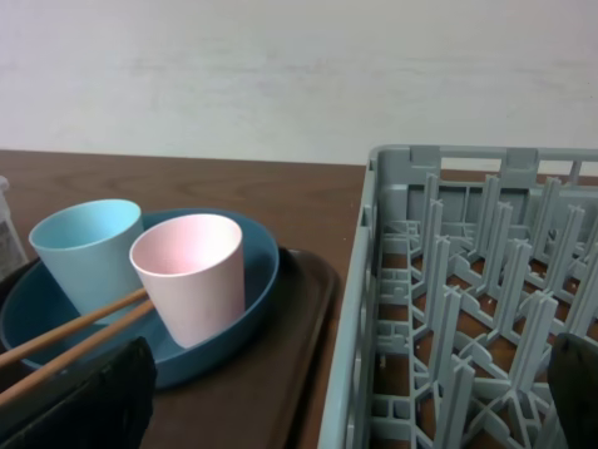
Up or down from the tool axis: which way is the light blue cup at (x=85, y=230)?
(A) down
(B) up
(A) down
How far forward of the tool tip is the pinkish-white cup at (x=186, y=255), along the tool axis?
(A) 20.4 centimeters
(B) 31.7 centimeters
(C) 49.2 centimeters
(A) 20.4 centimeters
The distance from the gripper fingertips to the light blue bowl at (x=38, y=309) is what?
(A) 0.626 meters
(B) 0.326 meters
(B) 0.326 meters
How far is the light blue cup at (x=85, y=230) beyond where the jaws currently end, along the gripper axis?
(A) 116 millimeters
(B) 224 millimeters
(B) 224 millimeters
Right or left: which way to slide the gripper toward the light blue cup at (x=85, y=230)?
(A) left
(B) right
(A) left
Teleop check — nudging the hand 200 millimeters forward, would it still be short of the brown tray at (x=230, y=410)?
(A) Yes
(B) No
(B) No
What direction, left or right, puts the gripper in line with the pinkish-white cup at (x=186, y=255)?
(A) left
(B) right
(A) left
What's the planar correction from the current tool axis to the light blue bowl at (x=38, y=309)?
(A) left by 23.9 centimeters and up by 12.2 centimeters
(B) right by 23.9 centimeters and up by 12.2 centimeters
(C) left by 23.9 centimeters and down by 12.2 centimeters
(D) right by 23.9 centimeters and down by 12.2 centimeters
(C) left by 23.9 centimeters and down by 12.2 centimeters
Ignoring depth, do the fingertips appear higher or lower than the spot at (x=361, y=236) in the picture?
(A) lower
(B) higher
(A) lower
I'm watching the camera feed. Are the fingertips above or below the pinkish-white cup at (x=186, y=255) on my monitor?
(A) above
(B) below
(B) below
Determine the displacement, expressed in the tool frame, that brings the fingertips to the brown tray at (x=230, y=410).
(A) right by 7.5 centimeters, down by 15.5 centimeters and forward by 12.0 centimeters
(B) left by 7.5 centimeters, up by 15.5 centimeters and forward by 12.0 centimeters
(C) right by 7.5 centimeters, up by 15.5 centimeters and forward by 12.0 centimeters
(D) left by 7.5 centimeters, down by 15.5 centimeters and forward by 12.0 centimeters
(D) left by 7.5 centimeters, down by 15.5 centimeters and forward by 12.0 centimeters
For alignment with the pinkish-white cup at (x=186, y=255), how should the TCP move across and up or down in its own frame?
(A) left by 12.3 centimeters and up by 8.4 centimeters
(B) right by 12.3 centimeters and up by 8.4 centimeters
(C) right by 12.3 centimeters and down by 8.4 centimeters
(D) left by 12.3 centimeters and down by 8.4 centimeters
(D) left by 12.3 centimeters and down by 8.4 centimeters
